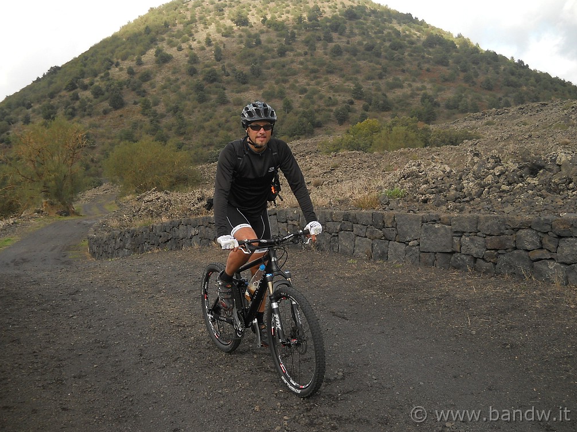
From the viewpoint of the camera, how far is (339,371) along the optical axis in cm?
408

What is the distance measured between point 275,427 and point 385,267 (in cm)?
540

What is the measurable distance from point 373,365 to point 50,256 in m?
16.6

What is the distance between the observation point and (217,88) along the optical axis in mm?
54402

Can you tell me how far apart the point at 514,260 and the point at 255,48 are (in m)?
61.7

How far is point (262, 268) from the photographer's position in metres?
3.92

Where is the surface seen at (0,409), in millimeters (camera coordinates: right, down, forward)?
(-2162, 1455, 3616)

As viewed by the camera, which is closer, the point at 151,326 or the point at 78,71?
the point at 151,326

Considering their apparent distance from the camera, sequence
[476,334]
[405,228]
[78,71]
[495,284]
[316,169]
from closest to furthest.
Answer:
[476,334] < [495,284] < [405,228] < [316,169] < [78,71]

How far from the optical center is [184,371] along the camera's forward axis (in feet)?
14.0

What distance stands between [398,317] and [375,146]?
20.5 meters

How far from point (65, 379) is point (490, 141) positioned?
667 inches

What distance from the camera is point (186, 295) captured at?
7414 millimetres

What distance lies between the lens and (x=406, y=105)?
1783 inches

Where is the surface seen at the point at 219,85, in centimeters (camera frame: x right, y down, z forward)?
(-794, -1498, 5525)

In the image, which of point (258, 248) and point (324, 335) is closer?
point (258, 248)

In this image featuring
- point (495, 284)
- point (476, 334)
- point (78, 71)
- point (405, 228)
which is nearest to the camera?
point (476, 334)

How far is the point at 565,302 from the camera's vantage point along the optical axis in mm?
5589

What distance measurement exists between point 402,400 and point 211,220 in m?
10.5

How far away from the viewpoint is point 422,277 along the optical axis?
24.3 feet

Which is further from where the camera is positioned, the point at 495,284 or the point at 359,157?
the point at 359,157

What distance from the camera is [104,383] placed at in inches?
161

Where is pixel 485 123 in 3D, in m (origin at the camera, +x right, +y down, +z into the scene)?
(11.80, -5.55, 28.81)
